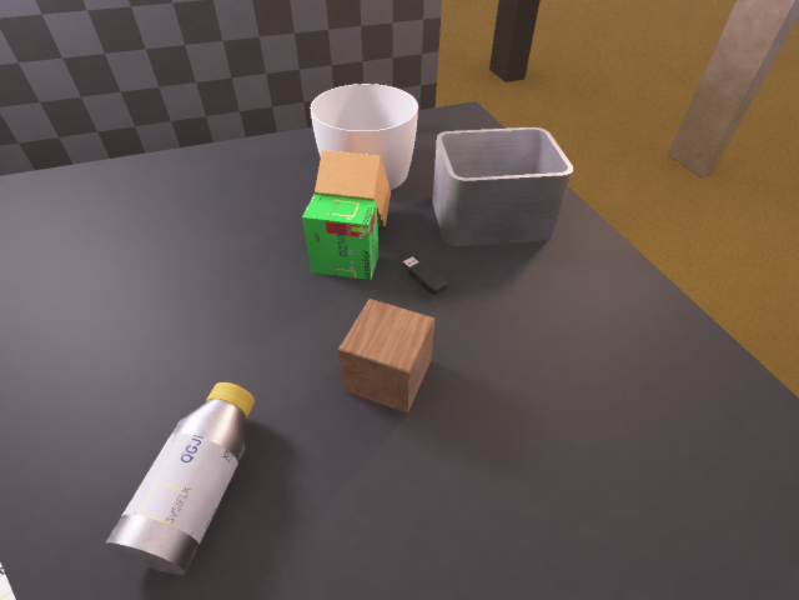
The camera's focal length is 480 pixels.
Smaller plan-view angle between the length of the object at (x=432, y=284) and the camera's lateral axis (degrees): 53 deg
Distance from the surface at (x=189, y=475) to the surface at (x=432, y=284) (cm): 25.0 centimeters
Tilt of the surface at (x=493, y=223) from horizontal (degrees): 90 deg
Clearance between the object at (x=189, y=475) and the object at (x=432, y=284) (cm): 18.3 centimeters
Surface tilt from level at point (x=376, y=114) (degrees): 84 deg
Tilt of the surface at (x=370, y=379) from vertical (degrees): 0 deg
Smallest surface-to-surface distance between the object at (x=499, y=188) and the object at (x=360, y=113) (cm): 3.7 centimeters
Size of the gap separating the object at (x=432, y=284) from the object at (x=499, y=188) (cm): 4.5 centimeters
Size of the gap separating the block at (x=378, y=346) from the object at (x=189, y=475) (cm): 6.4 centimeters
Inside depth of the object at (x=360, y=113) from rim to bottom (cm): 7.7 centimeters
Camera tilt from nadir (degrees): 44 deg
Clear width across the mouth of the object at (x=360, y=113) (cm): 11.6 centimeters
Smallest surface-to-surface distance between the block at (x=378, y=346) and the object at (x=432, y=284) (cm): 7.0 centimeters
